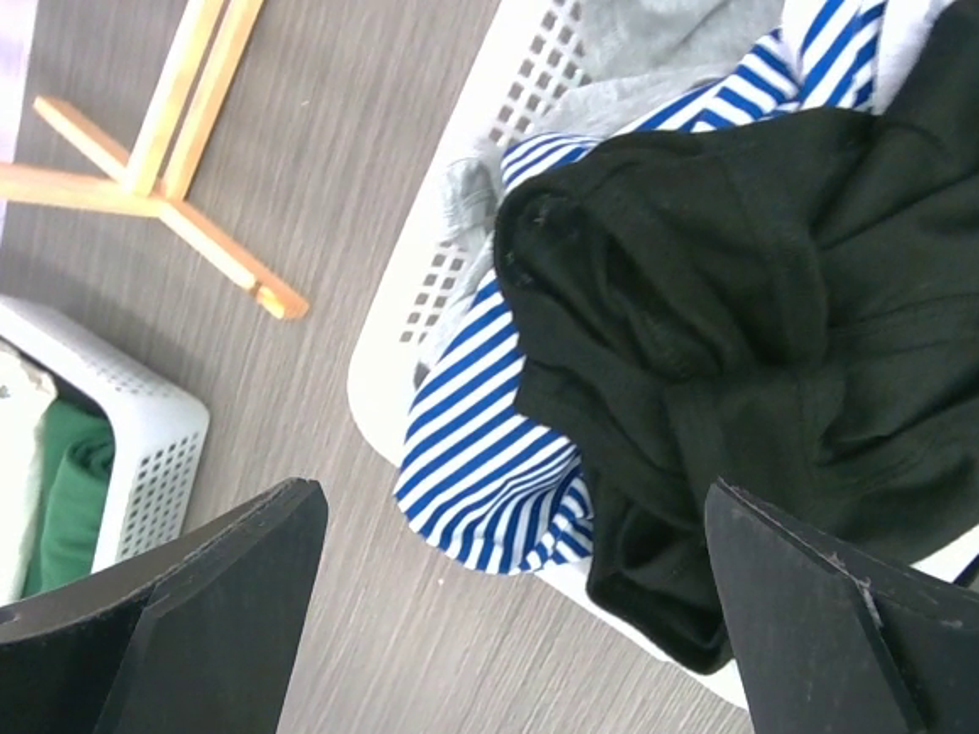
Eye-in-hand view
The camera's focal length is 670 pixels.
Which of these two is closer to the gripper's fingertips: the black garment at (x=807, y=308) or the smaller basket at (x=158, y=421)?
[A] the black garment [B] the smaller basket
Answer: A
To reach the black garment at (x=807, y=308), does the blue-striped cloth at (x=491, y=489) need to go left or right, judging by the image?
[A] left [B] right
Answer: B
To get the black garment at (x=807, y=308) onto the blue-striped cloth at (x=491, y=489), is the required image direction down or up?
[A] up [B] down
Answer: B
